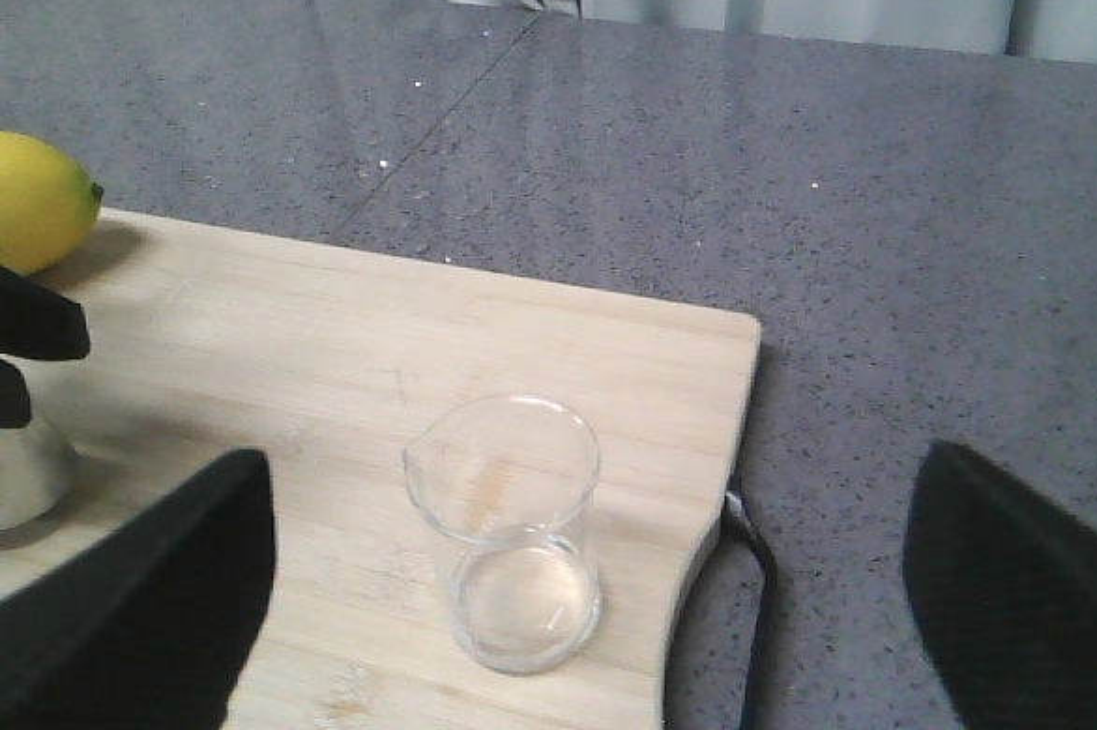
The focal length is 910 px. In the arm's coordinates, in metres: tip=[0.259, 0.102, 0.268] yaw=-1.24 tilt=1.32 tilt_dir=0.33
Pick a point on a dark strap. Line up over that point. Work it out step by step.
Dark strap: pixel (762, 596)
Spot straight below the gripper: below the picture
Error right in the picture ≈ 0.045 m
Error up in the picture ≈ 0.086 m
Picture right, in the arm's axes = (cos(yaw), sin(yaw)) = (cos(-1.24), sin(-1.24)) = (0.325, -0.946)
Picture up, in the arm's axes = (-sin(yaw), cos(yaw)) = (0.946, 0.325)
Move = error right × picture right + error up × picture up = 0.045 × (0.325, -0.946) + 0.086 × (0.946, 0.325) = (0.096, -0.015) m
Target = tip + move = (0.259, 0.102) + (0.096, -0.015) = (0.355, 0.087) m
Length of the move = √(0.096² + (-0.015)²) = 0.097 m
Lined up to begin with (within 0.02 m)? 0.097 ≥ 0.02, so no
